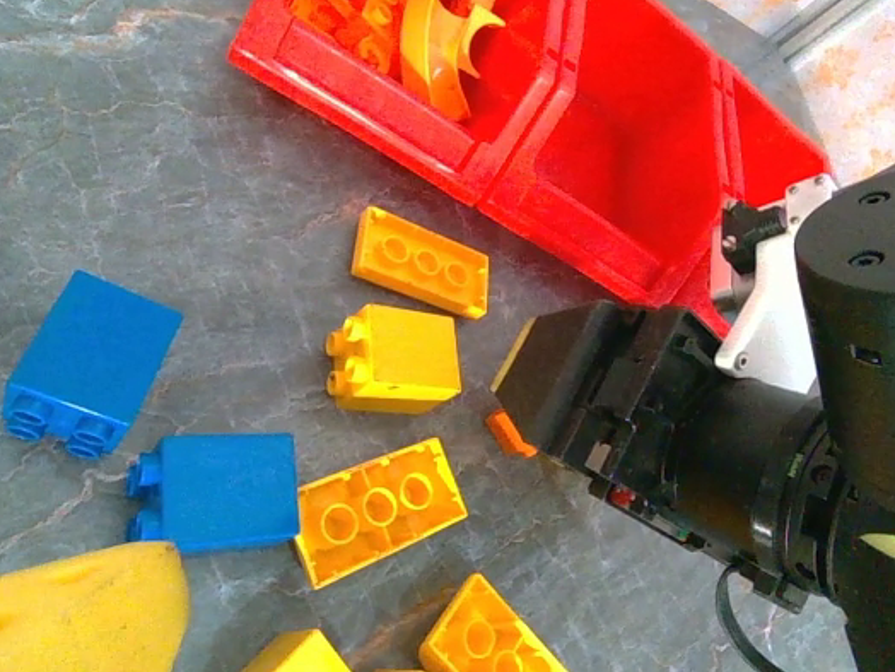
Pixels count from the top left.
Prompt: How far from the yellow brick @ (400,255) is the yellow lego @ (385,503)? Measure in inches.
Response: The estimated distance from the yellow brick @ (400,255) to the yellow lego @ (385,503) is 4 in.

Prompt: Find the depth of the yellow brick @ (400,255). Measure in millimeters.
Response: Measured from the camera, the yellow brick @ (400,255) is 296 mm away.

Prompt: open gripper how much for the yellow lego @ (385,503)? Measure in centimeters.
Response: The physical width of the yellow lego @ (385,503) comes out to 3 cm.

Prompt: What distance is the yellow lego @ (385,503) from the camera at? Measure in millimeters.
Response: The z-distance from the camera to the yellow lego @ (385,503) is 236 mm.

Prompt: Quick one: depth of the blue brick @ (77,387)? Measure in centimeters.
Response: In camera coordinates, the blue brick @ (77,387) has a depth of 18 cm.

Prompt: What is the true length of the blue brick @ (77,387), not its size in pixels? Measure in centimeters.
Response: The maximum extent of the blue brick @ (77,387) is roughly 5 cm.

